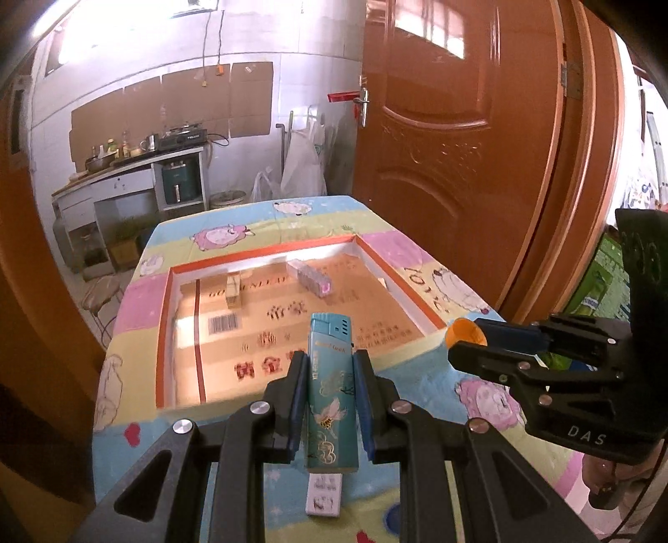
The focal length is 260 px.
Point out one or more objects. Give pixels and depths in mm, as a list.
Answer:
- white lighter (324, 497): 144 mm
- shallow orange-rimmed box (167, 301): 275 mm
- wooden door (459, 125): 527 mm
- teal lighter (332, 393): 111 mm

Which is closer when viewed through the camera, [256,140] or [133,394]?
[133,394]

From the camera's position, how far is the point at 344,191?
159.0 centimetres

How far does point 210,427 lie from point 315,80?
2.356 metres

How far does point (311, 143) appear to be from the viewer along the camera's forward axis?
129.9 cm

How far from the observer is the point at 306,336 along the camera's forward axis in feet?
0.917

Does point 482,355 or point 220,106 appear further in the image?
point 220,106

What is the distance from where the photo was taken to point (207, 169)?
1.654 m

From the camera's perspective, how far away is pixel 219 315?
290 millimetres

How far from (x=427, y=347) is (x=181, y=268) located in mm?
342

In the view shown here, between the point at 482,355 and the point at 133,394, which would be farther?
the point at 133,394

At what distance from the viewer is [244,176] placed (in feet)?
6.047

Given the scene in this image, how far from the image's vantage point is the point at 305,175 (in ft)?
4.596

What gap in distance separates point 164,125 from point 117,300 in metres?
1.340

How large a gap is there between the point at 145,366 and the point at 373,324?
27.1 cm

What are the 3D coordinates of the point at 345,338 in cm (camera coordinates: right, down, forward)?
(0.7, 2.4, 13.0)

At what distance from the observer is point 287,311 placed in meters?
0.303

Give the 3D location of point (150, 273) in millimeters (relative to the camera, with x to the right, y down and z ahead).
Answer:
(-311, -32, 358)
